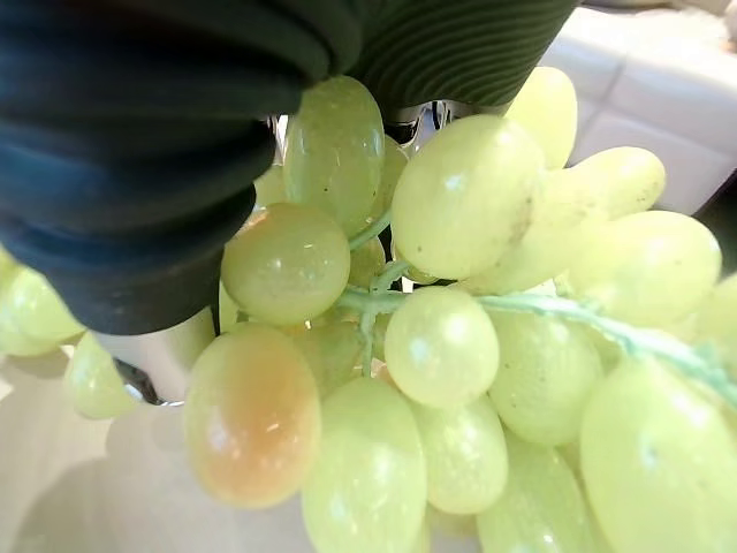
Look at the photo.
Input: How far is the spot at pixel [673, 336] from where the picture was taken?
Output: 9.4 cm
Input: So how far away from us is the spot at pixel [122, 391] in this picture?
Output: 11.1 cm
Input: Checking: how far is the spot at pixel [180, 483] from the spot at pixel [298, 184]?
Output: 10.6 cm
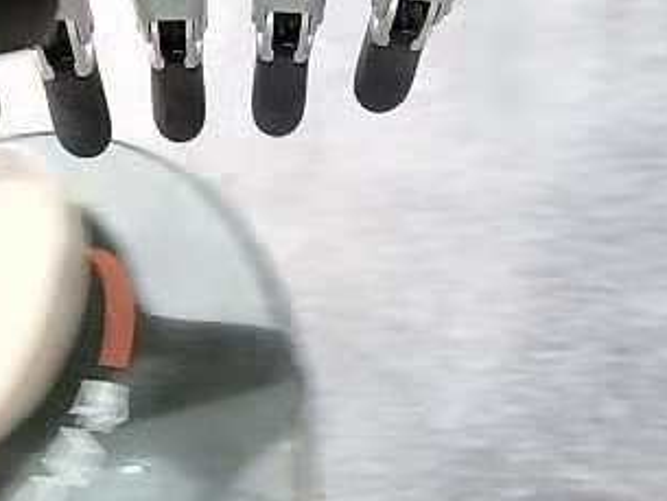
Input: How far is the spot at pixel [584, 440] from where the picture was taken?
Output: 59.2 cm
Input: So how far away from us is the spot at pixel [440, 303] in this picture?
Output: 68.3 cm
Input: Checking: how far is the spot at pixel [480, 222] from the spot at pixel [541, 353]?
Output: 14.0 cm
